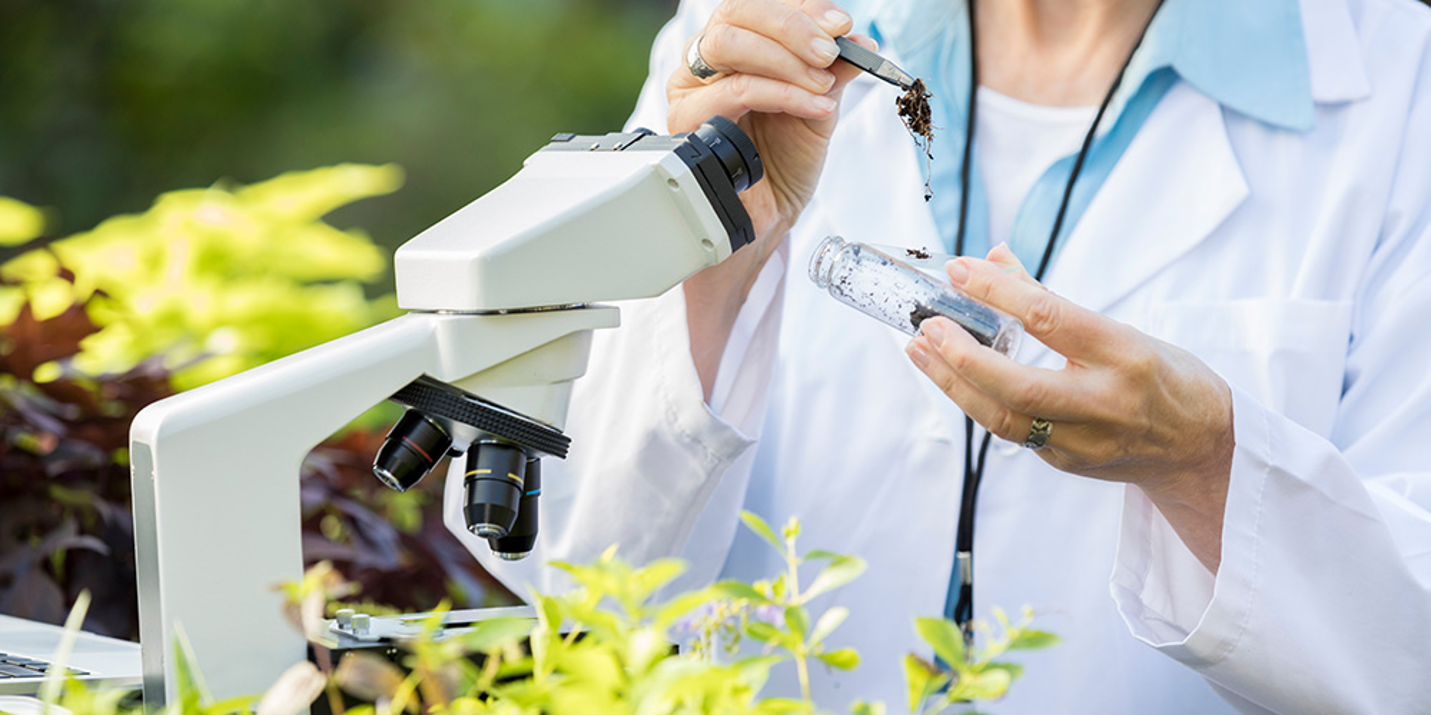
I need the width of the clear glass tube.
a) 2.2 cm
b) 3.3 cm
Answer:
a
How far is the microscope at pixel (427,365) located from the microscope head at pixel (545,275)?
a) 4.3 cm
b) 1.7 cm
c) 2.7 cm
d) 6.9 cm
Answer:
a
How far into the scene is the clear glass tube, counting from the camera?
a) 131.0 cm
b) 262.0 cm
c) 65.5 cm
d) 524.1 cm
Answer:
c
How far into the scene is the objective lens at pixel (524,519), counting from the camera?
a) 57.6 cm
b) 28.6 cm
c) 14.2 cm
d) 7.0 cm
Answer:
a
